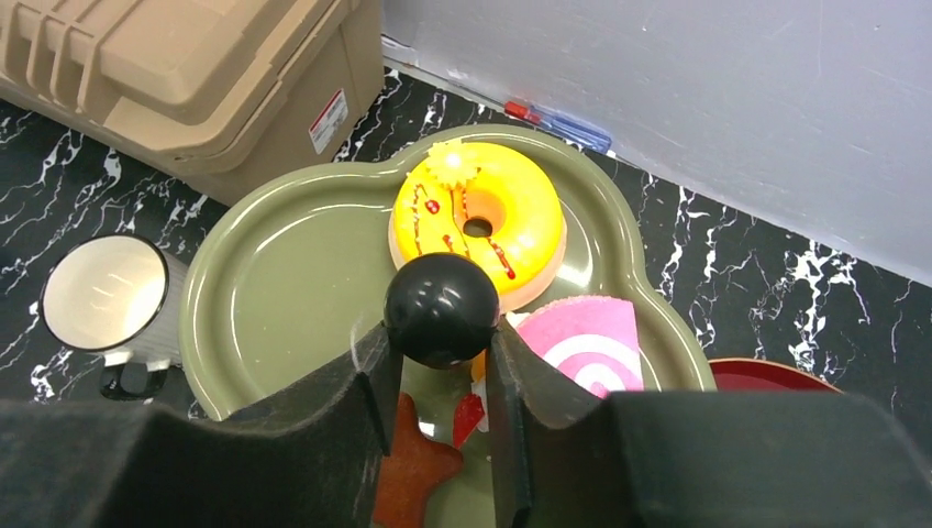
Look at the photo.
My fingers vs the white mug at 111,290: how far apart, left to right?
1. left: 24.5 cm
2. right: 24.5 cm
1
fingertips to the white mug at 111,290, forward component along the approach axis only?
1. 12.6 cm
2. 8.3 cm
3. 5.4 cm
1
